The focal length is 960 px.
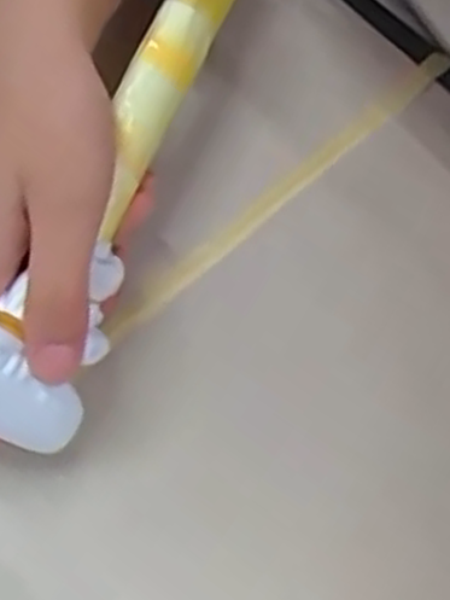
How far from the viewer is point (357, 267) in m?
0.387

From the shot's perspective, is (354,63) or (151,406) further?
(354,63)

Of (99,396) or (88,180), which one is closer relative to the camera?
(88,180)

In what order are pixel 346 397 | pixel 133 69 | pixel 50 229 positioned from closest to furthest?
pixel 50 229
pixel 133 69
pixel 346 397

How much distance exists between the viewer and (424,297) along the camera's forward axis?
0.385 metres

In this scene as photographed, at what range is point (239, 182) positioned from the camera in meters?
0.385

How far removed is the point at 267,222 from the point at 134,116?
0.073m

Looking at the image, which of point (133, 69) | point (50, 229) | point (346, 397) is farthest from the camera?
point (346, 397)

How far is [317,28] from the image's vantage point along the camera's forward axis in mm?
407

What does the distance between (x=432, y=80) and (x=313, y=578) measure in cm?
20.6

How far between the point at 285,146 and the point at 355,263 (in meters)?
0.055

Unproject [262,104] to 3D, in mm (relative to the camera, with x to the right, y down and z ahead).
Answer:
(15, -80, 396)

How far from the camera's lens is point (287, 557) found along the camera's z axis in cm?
35.7

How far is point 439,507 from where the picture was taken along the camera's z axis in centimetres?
36.2

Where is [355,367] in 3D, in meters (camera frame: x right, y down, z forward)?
(0.051, 0.026, 0.380)

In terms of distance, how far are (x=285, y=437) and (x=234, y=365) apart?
0.111ft

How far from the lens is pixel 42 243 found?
30.1cm

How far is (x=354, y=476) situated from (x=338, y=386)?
3.5 centimetres

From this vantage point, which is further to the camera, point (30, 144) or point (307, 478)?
point (307, 478)

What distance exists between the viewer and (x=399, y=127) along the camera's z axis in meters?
0.398

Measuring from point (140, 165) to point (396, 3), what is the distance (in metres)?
0.162

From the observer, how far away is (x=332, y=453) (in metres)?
0.371

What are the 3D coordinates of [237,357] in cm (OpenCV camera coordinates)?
(0.4, 2.3, 37.5)
